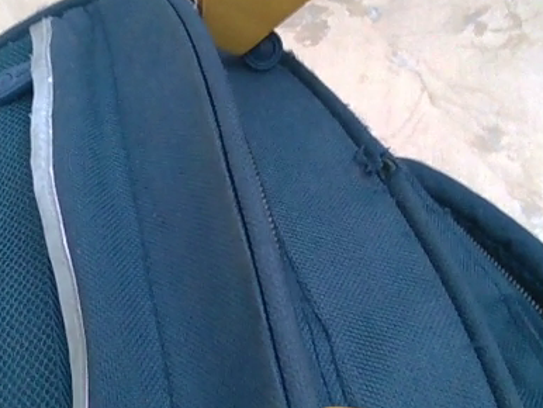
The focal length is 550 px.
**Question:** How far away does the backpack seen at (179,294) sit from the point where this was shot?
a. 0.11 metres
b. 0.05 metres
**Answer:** a

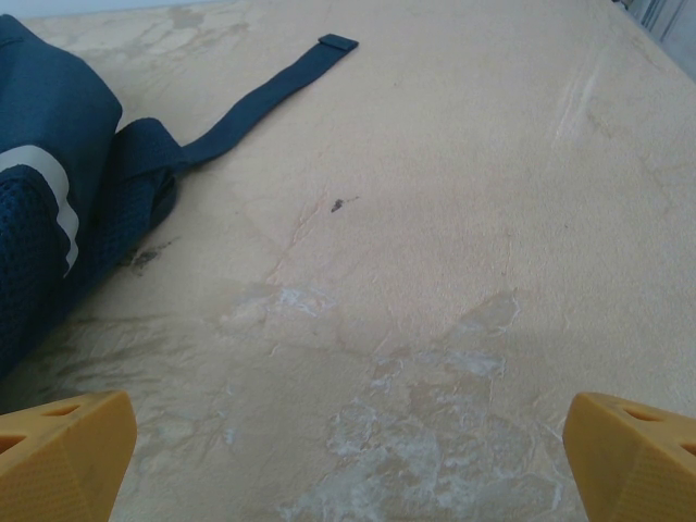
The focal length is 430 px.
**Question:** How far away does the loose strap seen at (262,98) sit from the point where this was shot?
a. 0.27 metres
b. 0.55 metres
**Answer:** a

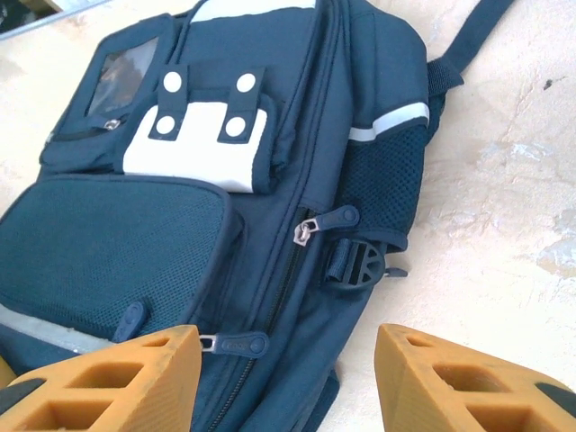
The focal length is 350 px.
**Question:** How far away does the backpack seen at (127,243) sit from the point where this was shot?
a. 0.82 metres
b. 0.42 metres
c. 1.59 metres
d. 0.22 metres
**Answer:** d

